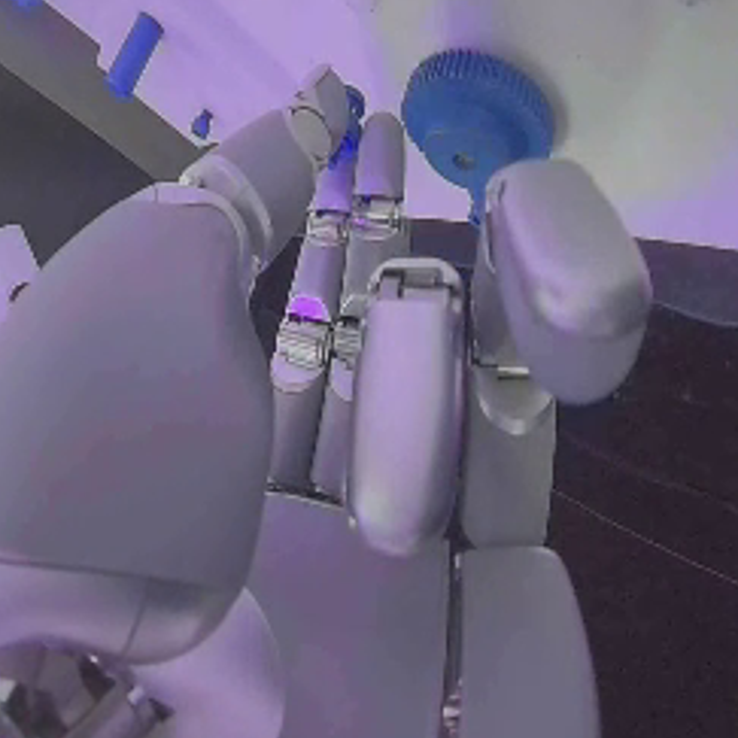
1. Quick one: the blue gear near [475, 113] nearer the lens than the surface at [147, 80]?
yes
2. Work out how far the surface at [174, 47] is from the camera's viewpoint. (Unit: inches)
The camera is 7.2 in from the surface at [174, 47].
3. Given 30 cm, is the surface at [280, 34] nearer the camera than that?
yes
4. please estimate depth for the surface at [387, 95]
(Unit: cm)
16.9 cm from the camera.
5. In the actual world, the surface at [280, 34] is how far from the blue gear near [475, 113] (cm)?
They're about 9.1 cm apart.
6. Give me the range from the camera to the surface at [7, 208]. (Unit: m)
Around 0.725 m.
